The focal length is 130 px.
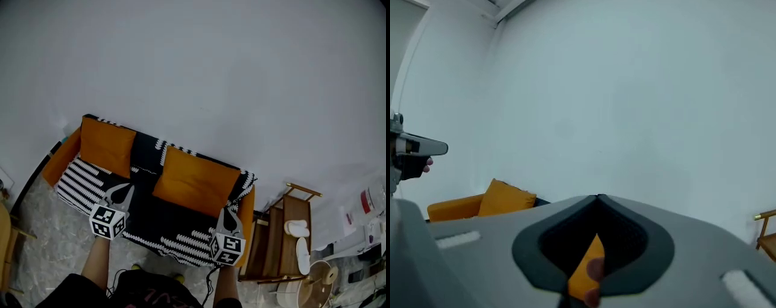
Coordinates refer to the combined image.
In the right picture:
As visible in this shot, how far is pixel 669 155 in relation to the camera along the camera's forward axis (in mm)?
569

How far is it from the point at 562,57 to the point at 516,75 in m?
0.539

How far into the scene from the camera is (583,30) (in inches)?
30.00

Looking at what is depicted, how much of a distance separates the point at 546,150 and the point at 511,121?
515 mm

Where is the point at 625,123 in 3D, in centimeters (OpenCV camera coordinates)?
(22.0, -15.9, 65.7)

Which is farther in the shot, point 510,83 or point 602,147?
point 510,83

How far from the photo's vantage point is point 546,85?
921 mm

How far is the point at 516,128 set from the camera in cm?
108.0

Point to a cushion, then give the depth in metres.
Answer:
[506,198], 0.845 metres

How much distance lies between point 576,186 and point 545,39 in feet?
4.137

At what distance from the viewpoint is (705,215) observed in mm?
489

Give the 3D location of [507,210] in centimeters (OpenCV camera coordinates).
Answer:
(-46.9, 36.0, 78.6)

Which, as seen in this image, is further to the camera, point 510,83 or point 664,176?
point 510,83

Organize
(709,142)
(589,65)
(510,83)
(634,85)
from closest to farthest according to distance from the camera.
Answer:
(709,142)
(634,85)
(589,65)
(510,83)

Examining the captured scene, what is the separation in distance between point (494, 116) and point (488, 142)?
28.5 centimetres

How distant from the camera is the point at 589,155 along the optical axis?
29.66 inches

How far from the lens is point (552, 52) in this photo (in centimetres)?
89.5

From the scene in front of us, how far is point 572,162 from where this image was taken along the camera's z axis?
80.7 cm
